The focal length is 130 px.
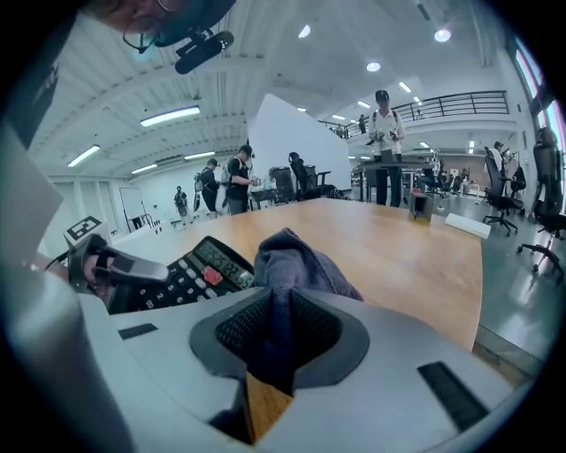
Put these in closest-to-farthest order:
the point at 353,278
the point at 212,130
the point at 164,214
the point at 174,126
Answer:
the point at 353,278 → the point at 174,126 → the point at 212,130 → the point at 164,214

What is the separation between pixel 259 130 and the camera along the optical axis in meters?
2.985

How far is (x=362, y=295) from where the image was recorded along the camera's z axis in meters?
0.164

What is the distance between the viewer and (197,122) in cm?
252.7

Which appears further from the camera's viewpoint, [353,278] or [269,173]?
[269,173]

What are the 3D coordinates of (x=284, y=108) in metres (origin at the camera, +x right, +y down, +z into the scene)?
(0.025, -3.473, 3.309)

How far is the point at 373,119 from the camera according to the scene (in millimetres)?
1233

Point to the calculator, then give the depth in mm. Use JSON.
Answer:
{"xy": [191, 270], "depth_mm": 157}

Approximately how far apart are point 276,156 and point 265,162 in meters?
0.370

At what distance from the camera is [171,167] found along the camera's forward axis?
392.8 cm

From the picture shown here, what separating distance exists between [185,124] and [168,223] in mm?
2567

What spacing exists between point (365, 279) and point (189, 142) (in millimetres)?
5386

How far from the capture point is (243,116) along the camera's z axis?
287.6 centimetres

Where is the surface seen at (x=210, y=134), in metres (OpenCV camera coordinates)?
(-2.317, -2.773, 3.440)

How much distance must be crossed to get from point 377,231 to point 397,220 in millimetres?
149

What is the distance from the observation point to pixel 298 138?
3635 mm

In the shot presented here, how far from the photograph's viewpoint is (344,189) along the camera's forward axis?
4915 millimetres

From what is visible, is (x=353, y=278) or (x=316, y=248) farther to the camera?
(x=316, y=248)

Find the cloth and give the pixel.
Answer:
[296,265]
